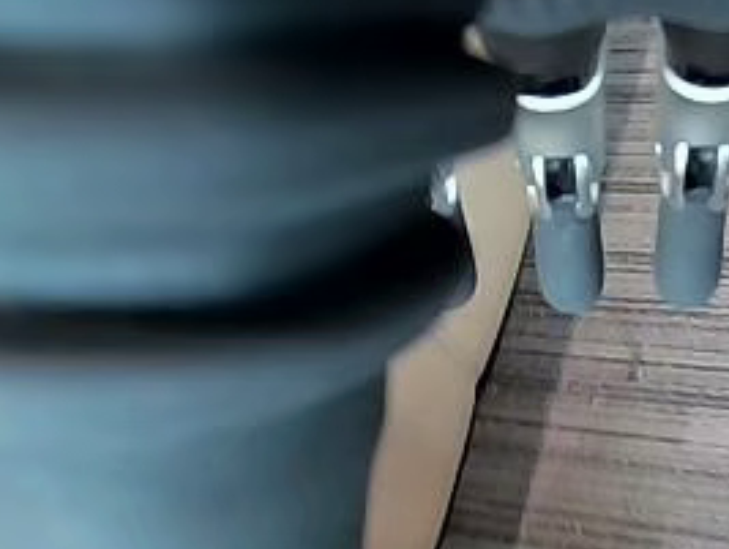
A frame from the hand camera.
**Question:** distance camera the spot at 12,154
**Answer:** about 5.6 cm

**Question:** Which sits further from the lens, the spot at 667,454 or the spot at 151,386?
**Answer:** the spot at 667,454

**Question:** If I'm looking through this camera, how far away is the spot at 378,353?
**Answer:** about 7.1 cm

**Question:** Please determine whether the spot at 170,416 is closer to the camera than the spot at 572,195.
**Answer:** yes

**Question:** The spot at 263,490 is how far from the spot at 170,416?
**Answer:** about 1.2 cm

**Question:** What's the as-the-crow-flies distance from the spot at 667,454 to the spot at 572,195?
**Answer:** about 48.9 cm

